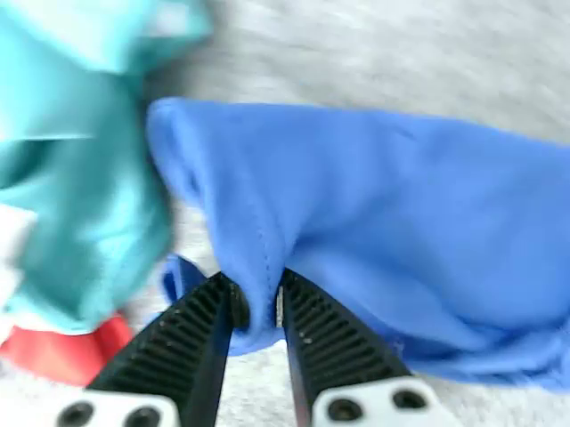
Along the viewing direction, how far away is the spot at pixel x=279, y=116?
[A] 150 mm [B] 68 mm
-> [A] 150 mm
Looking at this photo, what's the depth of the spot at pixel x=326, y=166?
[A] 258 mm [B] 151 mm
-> [B] 151 mm
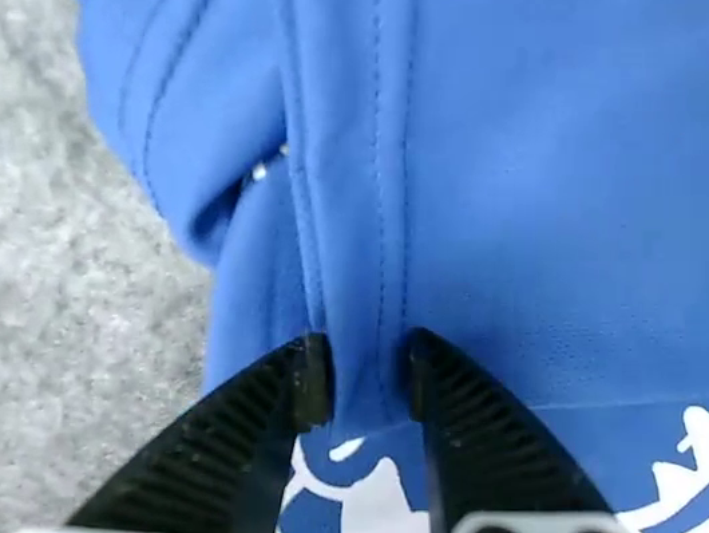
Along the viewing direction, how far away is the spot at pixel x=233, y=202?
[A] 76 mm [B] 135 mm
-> [B] 135 mm
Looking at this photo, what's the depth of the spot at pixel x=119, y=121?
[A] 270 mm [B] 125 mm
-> [B] 125 mm
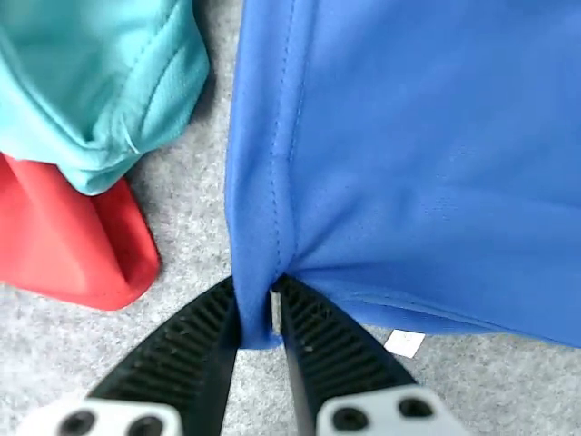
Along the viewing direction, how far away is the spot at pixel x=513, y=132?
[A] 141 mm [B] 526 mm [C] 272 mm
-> [A] 141 mm
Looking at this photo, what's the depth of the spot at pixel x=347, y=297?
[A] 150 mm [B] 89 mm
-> [A] 150 mm
